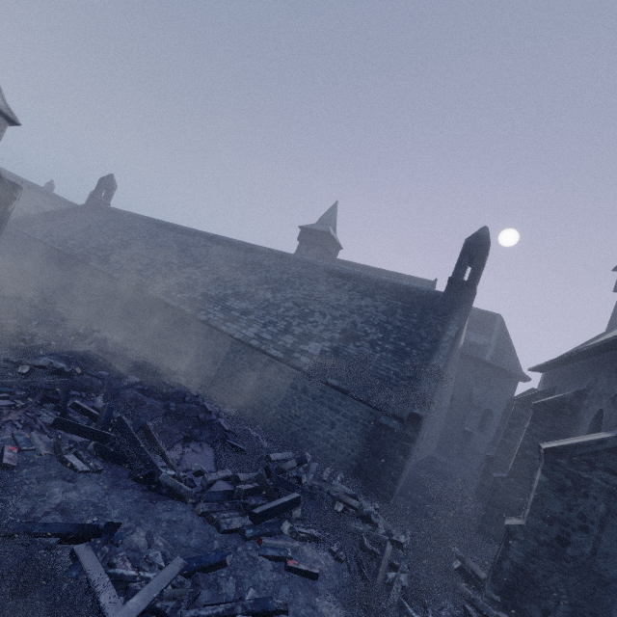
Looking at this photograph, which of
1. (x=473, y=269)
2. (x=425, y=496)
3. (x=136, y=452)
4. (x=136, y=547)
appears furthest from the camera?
(x=473, y=269)

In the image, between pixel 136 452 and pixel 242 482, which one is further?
pixel 242 482

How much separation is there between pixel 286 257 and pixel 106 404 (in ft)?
52.9

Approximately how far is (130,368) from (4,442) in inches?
221

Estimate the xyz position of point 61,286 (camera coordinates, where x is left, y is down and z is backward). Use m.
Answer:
(18.91, -1.66, -23.59)

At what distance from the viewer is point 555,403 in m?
10.2

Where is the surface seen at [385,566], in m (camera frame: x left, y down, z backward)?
(-1.62, 5.47, -6.54)

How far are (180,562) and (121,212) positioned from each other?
1490 inches

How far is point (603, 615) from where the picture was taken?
5.74 meters

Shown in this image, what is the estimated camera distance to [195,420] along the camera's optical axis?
360 inches

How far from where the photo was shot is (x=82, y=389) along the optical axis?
8383 mm

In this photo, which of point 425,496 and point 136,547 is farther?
point 425,496

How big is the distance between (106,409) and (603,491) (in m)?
11.1

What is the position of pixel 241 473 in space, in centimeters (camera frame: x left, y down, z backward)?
(162, 401, -748)

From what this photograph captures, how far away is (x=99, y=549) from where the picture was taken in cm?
457

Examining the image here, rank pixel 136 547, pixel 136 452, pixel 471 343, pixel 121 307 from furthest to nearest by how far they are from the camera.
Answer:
pixel 471 343 > pixel 121 307 > pixel 136 452 > pixel 136 547

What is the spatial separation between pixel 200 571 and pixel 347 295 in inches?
537

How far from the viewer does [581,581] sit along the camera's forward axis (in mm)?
6008

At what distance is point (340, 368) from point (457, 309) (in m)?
7.45

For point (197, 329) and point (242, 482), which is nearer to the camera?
point (242, 482)

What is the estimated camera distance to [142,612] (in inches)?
158

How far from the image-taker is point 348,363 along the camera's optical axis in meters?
12.2

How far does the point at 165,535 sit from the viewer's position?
550 centimetres
